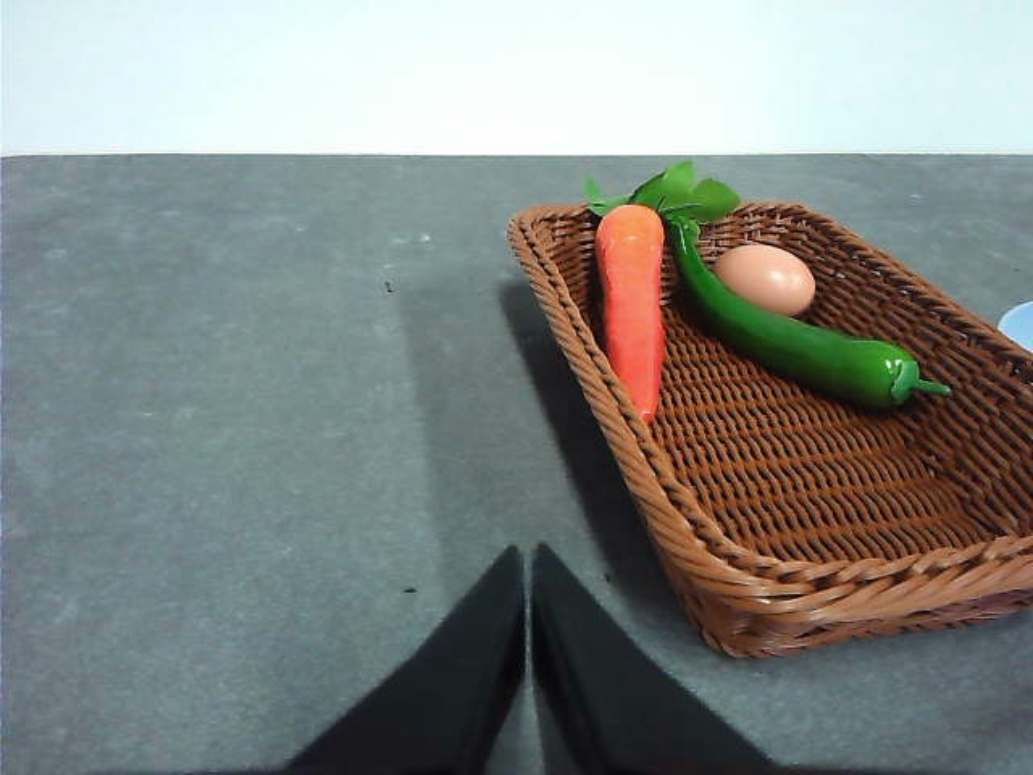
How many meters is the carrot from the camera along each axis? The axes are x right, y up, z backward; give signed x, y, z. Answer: (0.052, 0.040, -0.364)
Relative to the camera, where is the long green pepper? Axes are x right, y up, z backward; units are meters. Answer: (0.132, 0.023, -0.370)
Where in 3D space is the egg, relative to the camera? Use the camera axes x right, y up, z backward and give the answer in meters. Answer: (0.131, 0.061, -0.410)
